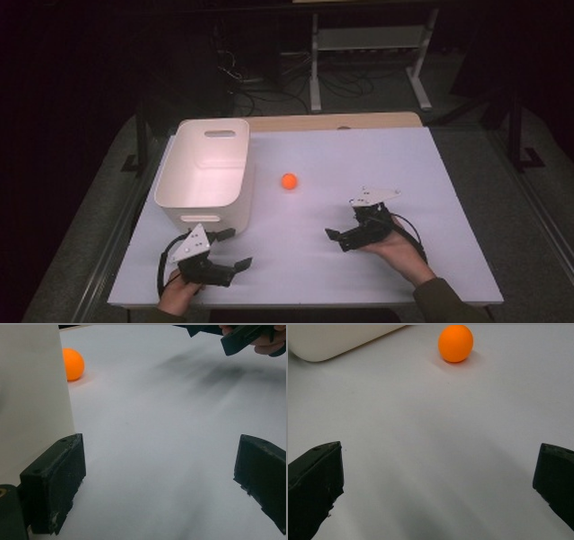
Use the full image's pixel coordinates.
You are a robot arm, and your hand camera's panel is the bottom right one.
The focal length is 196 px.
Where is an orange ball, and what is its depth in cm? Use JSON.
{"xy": [455, 343], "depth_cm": 21.2}
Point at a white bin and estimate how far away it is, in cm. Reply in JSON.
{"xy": [331, 338], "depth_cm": 23.2}
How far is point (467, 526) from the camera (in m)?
0.130
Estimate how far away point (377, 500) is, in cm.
14.5
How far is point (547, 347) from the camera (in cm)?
24.2
